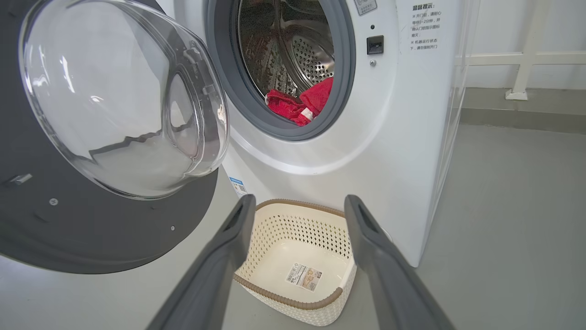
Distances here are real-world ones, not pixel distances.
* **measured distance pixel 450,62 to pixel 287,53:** 54.7cm
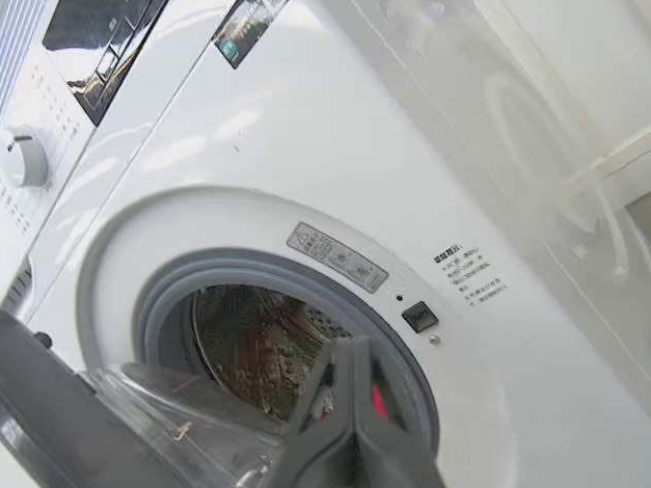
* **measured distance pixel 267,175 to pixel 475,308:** 17.0cm
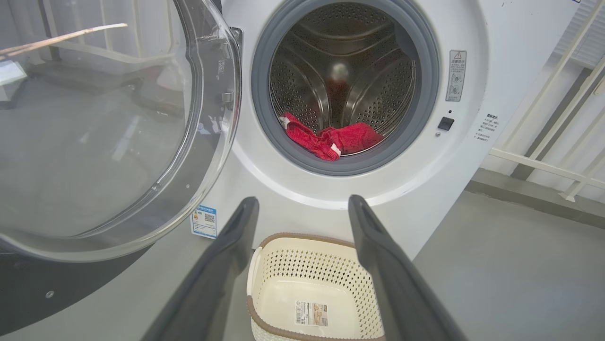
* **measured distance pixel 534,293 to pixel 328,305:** 70.8cm
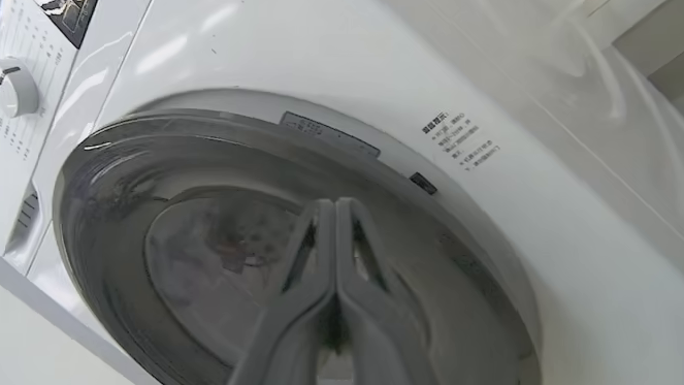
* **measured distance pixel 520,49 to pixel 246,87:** 21.6cm
